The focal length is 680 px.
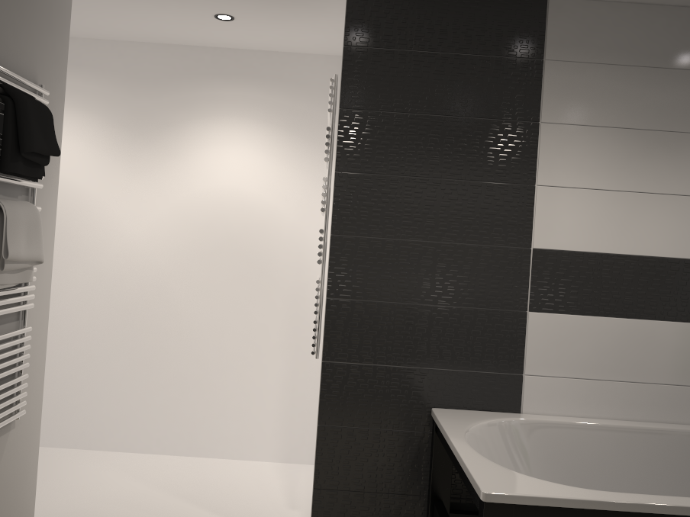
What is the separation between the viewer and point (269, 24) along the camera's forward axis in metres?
3.61

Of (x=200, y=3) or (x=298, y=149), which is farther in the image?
(x=298, y=149)

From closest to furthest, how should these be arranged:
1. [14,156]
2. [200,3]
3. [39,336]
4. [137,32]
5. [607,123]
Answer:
[14,156] → [39,336] → [607,123] → [200,3] → [137,32]

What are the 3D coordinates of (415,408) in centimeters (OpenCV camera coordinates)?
(31, 66, 301)

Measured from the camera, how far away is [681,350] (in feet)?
9.94

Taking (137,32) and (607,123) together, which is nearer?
(607,123)

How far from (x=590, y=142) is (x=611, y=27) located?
519 millimetres

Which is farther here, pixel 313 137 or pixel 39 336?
pixel 313 137

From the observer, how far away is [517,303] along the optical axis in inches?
118

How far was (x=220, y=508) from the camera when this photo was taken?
344cm

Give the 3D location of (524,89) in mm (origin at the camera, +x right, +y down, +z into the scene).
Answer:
(796, -750, 2986)

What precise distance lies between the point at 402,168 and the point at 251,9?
121cm

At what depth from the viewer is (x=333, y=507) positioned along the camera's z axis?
3014mm

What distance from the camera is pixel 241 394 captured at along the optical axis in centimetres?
419

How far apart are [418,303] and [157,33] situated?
2288mm

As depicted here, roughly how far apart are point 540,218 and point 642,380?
0.84 meters

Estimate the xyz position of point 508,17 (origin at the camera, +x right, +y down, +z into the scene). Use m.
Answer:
(0.73, -1.07, 2.98)

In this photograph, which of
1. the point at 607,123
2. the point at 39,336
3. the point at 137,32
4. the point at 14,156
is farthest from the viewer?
the point at 137,32

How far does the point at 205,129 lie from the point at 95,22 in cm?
86

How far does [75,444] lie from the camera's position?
4173mm

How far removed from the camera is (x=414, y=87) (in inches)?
117

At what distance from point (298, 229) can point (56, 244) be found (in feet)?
4.90

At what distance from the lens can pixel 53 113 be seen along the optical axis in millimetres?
2736
